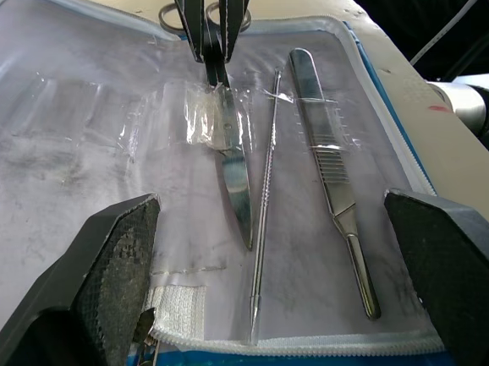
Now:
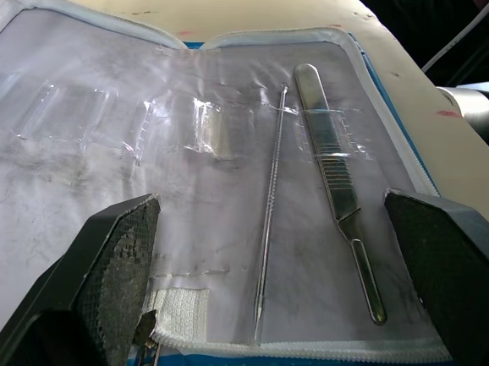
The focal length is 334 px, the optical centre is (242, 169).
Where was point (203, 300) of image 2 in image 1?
[200, 297]
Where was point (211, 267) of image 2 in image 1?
[207, 264]
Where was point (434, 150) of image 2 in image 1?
[428, 141]
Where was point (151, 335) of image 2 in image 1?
[149, 332]
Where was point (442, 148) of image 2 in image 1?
[437, 139]
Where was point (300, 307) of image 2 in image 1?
[296, 302]
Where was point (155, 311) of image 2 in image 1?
[153, 309]
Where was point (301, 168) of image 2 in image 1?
[296, 162]
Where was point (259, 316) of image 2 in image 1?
[255, 313]
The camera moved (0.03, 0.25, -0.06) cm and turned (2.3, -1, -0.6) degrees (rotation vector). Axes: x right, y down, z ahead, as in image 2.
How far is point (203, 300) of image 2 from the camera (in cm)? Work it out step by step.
Match in image 1: (200, 297)
Lens distortion: small
Corrected for the turn = (200, 297) rotated by (-2.3, 1, 0.6) degrees = (204, 312)
Parallax in y = 312 - 300 = 12 px
Pixels from centre = 312 - 169 = 143 px
Depth = (focal length * move down - pixels from centre * move ahead) / parallax = (334 * 0.25 - 143 * (-0.06)) / 12 = (83.5 - (-8.58)) / 12 = 92.08 / 12 = 7.7 cm
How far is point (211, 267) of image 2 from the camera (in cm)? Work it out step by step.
Match in image 1: (207, 264)
Lens distortion: small
Corrected for the turn = (207, 264) rotated by (-2.3, 1, 0.6) degrees = (211, 278)
Parallax in y = 278 - 267 = 11 px
Pixels from centre = 278 - 169 = 109 px
Depth = (focal length * move down - pixels from centre * move ahead) / parallax = (334 * 0.25 - 109 * (-0.06)) / 11 = (83.5 - (-6.54)) / 11 = 90.04 / 11 = 8.2 cm
